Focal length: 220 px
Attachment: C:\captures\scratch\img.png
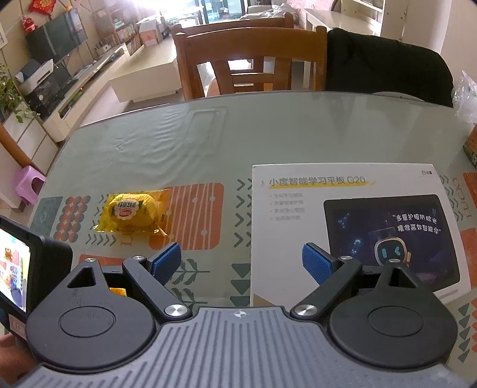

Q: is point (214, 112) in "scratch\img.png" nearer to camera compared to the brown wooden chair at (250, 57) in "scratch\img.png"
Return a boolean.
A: true
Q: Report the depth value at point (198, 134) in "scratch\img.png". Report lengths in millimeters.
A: 388 mm
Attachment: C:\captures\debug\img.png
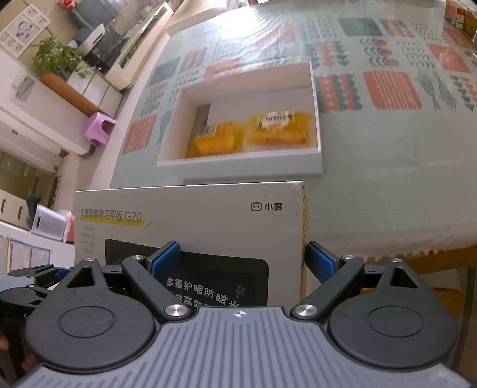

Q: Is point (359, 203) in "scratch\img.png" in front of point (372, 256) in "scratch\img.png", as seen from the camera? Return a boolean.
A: false
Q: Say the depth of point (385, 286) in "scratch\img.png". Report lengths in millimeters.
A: 62 mm
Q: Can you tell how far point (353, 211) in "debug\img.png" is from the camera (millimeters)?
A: 274 mm
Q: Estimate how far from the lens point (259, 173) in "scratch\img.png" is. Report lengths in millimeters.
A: 236 mm
